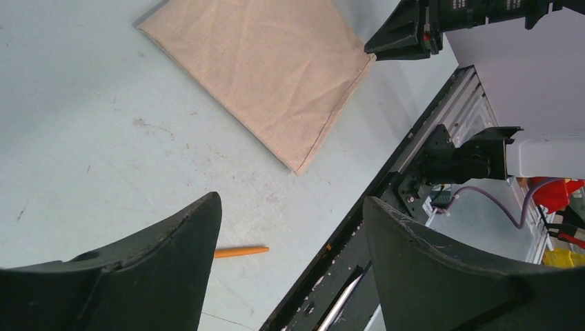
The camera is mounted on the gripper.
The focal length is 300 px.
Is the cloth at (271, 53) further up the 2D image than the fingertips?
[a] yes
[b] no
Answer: a
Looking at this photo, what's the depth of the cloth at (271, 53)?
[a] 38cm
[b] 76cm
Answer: a
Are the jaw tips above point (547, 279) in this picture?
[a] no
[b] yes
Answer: b
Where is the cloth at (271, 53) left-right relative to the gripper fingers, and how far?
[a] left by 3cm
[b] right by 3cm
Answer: a
